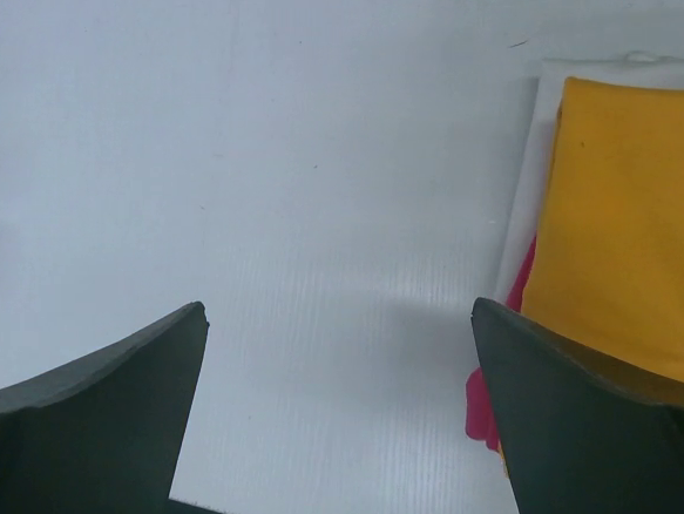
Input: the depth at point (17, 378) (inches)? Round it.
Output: Around 16 inches.
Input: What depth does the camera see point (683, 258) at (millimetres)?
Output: Roughly 180 millimetres from the viewpoint.
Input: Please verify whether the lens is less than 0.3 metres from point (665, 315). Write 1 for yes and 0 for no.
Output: 1
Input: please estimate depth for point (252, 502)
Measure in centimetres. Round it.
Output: Its depth is about 32 centimetres.
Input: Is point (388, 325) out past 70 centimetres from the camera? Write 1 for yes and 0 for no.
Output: 0
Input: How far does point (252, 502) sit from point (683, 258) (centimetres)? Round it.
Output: They're about 30 centimetres apart.
